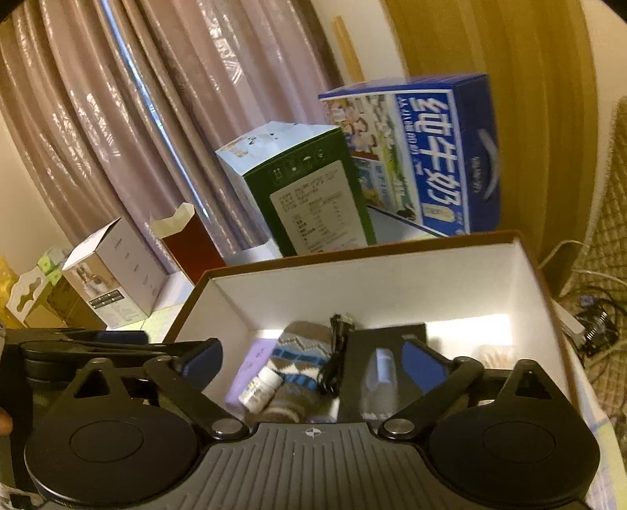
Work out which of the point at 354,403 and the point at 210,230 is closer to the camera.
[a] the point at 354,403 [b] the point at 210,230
[a]
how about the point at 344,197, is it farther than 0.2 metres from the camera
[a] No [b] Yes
[b]
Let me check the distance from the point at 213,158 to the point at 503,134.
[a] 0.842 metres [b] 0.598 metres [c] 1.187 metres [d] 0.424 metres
[c]
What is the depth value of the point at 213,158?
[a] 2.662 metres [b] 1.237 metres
[b]
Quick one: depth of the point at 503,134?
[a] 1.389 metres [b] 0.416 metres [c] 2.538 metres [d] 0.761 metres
[b]
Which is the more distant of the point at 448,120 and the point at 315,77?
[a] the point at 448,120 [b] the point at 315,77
[b]
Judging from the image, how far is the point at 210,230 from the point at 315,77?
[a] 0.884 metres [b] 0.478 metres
[a]
